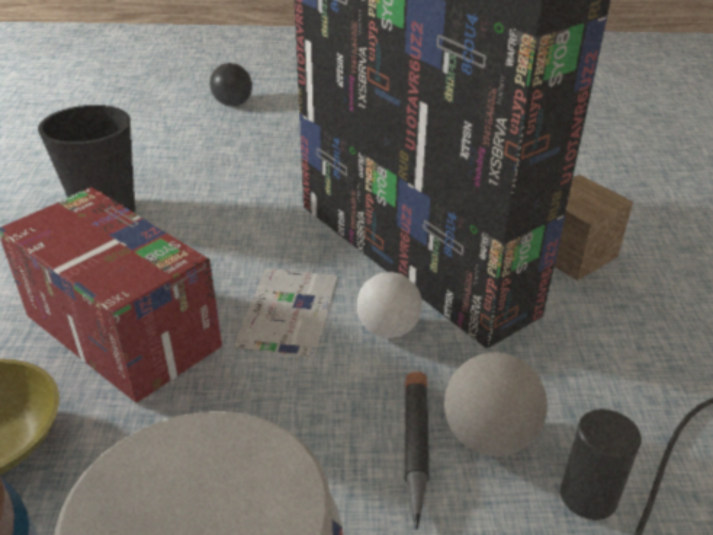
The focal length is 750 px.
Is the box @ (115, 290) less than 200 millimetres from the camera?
No

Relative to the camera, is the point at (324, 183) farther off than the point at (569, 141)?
Yes

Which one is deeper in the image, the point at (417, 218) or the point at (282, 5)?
The point at (282, 5)

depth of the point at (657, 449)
420 millimetres

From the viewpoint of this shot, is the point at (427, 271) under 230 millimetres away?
No

